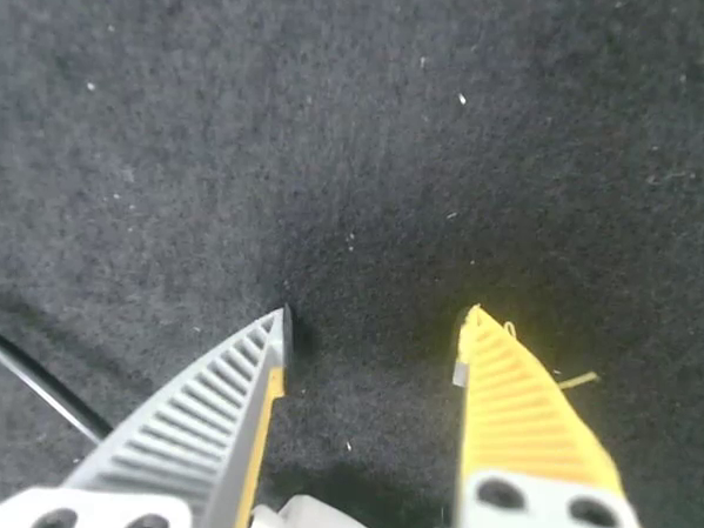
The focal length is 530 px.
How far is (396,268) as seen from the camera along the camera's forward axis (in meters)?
0.118

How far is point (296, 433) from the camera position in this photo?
131mm

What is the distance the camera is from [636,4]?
0.102 meters

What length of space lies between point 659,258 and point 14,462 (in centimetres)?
15.8

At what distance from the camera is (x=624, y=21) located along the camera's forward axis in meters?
0.103

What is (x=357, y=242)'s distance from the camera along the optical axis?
0.116 meters

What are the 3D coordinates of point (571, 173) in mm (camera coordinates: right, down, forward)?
(46, -19, 113)

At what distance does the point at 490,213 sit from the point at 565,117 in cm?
2.4

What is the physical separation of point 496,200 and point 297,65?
0.050 meters

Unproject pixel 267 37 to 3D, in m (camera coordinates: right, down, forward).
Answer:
(-0.016, -0.043, 0.101)

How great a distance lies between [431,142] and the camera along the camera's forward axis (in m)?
0.109

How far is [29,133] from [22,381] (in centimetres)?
5.7

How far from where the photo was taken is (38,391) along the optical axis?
0.120 m

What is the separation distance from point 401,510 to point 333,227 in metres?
0.078

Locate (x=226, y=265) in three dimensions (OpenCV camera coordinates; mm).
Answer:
(-27, 0, 116)

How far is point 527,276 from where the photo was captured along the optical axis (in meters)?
0.121

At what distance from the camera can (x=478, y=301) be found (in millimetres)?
122

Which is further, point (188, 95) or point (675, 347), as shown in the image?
point (675, 347)

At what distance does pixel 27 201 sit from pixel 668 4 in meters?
0.133

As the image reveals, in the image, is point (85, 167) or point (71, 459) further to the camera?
point (71, 459)
